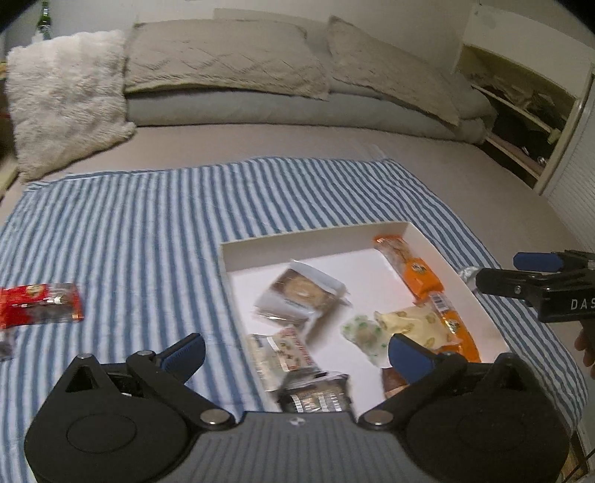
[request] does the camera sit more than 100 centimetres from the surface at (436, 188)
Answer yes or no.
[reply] no
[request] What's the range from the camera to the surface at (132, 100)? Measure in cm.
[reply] about 59.7 centimetres
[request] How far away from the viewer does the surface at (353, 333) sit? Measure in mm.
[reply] about 319 millimetres
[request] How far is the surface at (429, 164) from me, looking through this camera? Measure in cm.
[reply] about 85.4 centimetres
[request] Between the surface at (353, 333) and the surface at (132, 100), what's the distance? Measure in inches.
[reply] about 33.5 inches
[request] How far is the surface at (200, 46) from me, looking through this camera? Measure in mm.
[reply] about 615 millimetres
